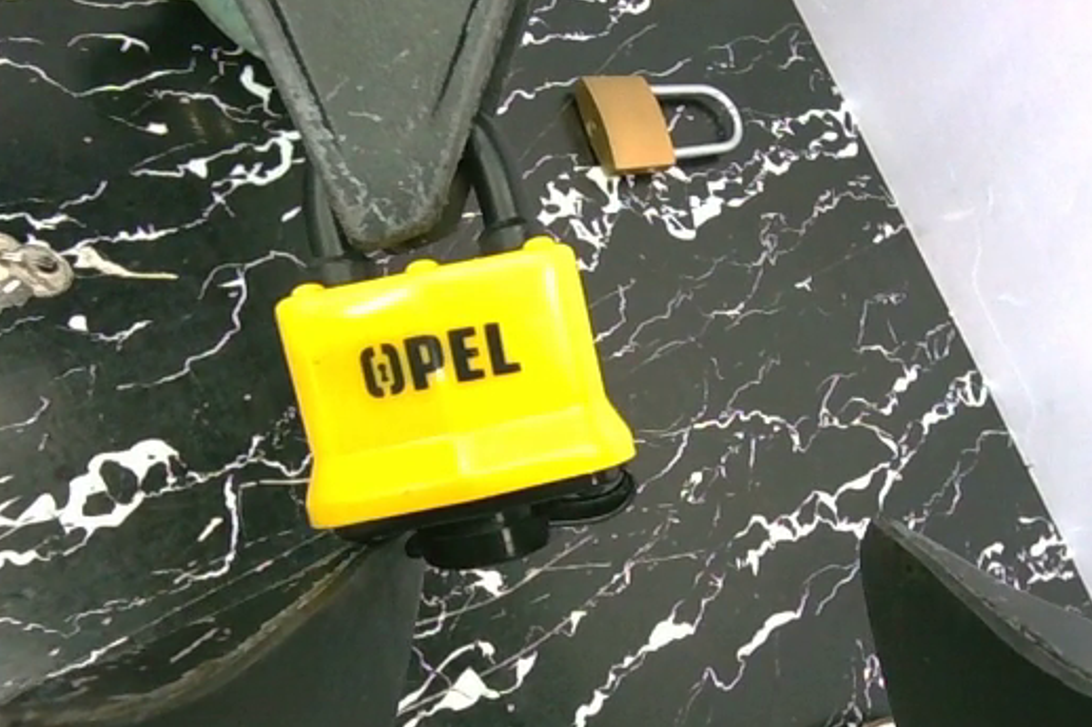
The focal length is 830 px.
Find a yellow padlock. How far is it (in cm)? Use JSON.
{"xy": [458, 414], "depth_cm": 11.7}
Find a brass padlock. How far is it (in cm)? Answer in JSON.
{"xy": [616, 104], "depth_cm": 46.0}
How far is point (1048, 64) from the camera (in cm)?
49.9
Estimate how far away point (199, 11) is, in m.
0.359
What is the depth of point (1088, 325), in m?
0.551
